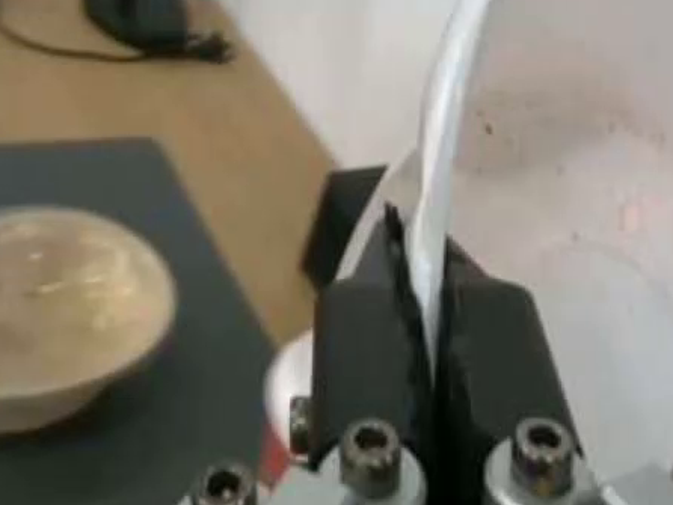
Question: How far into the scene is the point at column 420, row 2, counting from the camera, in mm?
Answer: The camera is 864 mm from the point at column 420, row 2.

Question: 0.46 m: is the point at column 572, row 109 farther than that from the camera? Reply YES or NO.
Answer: NO

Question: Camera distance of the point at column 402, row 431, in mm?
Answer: Close to 95 mm.

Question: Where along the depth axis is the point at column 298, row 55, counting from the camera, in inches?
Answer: The camera is 40.8 in from the point at column 298, row 55.

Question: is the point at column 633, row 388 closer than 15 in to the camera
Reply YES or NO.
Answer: YES

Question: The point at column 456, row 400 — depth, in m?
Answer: 0.100 m from the camera.

